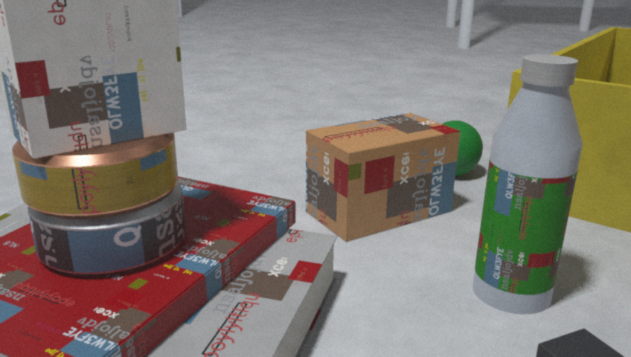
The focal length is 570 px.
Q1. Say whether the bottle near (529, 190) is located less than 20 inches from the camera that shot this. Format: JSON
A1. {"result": true}

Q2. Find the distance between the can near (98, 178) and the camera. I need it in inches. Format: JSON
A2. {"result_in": 11.1}

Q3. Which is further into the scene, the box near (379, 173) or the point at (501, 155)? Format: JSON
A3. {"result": "box near (379, 173)"}

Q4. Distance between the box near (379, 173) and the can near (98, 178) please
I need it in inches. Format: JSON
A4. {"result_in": 9.0}

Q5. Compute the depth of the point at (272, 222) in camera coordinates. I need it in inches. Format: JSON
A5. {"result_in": 14.8}

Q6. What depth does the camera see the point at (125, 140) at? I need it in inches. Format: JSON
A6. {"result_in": 11.8}

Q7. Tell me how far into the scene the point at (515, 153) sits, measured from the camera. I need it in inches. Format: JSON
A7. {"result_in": 13.1}

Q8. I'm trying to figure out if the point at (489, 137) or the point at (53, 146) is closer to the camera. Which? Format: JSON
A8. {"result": "point at (53, 146)"}

